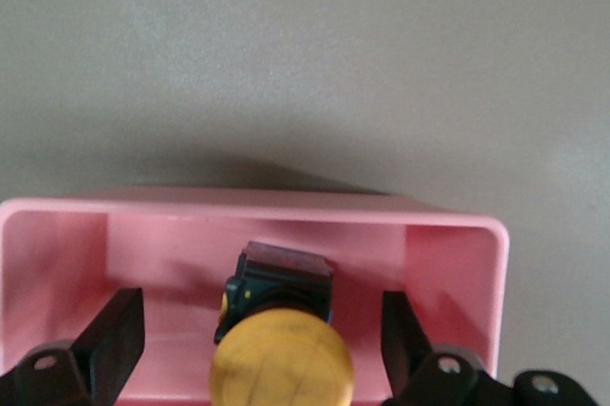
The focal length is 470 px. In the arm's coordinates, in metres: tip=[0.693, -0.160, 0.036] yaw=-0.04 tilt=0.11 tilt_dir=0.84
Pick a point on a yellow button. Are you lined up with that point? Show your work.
Yellow button: at (283, 372)
Where the gripper would land: (266, 308)
Offset right in the picture ≈ 0.004 m
Offset up in the picture ≈ 0.000 m
Picture right, in the arm's axes = (cos(yaw), sin(yaw)) = (cos(-0.04), sin(-0.04)) = (0.999, -0.040)
Picture up, in the arm's axes = (-sin(yaw), cos(yaw)) = (0.040, 0.999)
Move = offset right * picture right + offset up * picture up = 0.004 * (0.999, -0.040) + 0.000 * (0.040, 0.999) = (0.004, 0.000) m
New position = tip + move = (0.693, -0.160) + (0.004, 0.000) = (0.697, -0.160) m
Distance to move = sqrt(0.004^2 + 0.000^2) = 0.004 m
Lined up (within 0.02 m)? 0.004 < 0.02, so yes
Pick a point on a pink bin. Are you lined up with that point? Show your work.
Pink bin: at (168, 241)
Where the gripper would land: (266, 308)
Offset right in the picture ≈ -0.040 m
Offset up in the picture ≈ 0.015 m
Picture right, in the arm's axes = (cos(yaw), sin(yaw)) = (cos(-0.04), sin(-0.04)) = (0.999, -0.040)
Picture up, in the arm's axes = (-sin(yaw), cos(yaw)) = (0.040, 0.999)
Move = offset right * picture right + offset up * picture up = -0.040 * (0.999, -0.040) + 0.015 * (0.040, 0.999) = (-0.039, 0.017) m
New position = tip + move = (0.693, -0.160) + (-0.039, 0.017) = (0.654, -0.143) m
Distance to move = sqrt((-0.039)^2 + 0.017^2) = 0.043 m
Lined up (within 0.02 m)? 0.043 >= 0.02, so no
